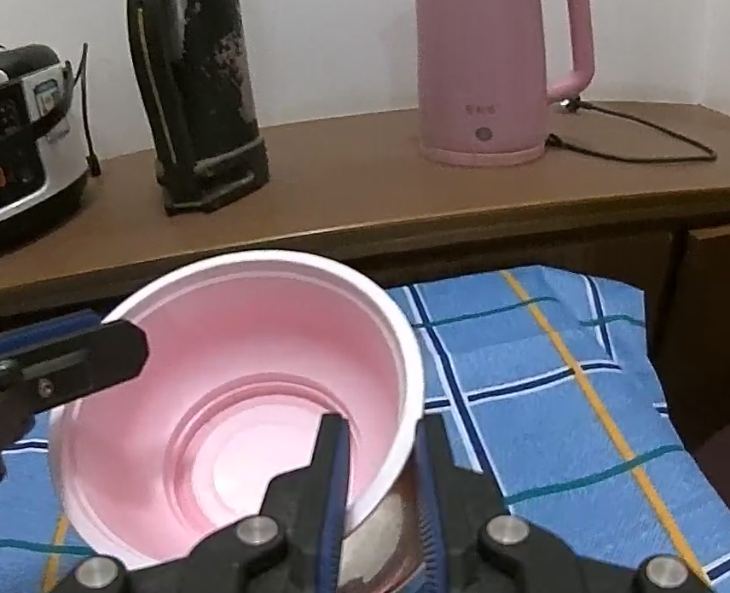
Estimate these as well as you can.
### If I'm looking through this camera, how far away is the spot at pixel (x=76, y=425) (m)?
0.143 metres

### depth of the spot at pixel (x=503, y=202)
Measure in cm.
42.8 centimetres

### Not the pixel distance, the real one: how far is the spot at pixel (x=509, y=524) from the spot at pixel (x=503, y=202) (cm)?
38.1 centimetres

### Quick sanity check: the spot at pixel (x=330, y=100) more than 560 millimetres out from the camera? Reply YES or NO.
YES

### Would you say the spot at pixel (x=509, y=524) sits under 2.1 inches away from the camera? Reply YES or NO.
NO

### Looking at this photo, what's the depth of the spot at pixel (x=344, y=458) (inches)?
4.1 inches

